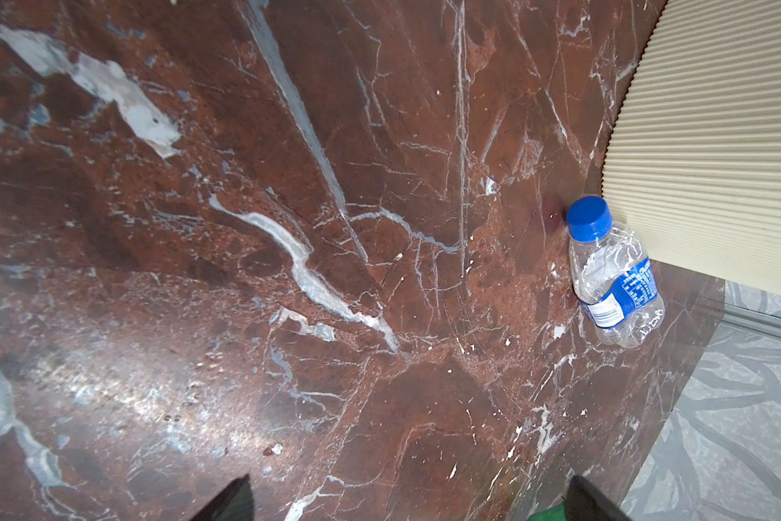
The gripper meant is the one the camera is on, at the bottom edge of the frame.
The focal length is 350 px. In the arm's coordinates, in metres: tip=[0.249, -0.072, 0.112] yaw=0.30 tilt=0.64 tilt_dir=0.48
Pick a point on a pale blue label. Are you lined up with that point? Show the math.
Pale blue label: at (631, 292)
Where the gripper would land if lowered vertically: (279, 347)
Gap right in the picture ≈ 0.287 m
Gap up in the picture ≈ -0.017 m (measured parallel to the ground, though from here the point appears above the landing spot)
Picture right, in the arm's axes = (cos(yaw), sin(yaw)) = (cos(0.30), sin(0.30)) = (0.955, 0.296)
Picture up, in the arm's axes = (-sin(yaw), cos(yaw)) = (-0.296, 0.955)
Move = gap right × picture right + gap up × picture up = 0.287 × (0.955, 0.296) + (-0.017) × (-0.296, 0.955) = (0.279, 0.069) m
New position = tip + move = (0.249, -0.072) + (0.279, 0.069) = (0.528, -0.003) m
Distance to move = √(0.279² + 0.069²) = 0.287 m
Lined up (within 0.02 m)? 0.287 ≥ 0.02, so no
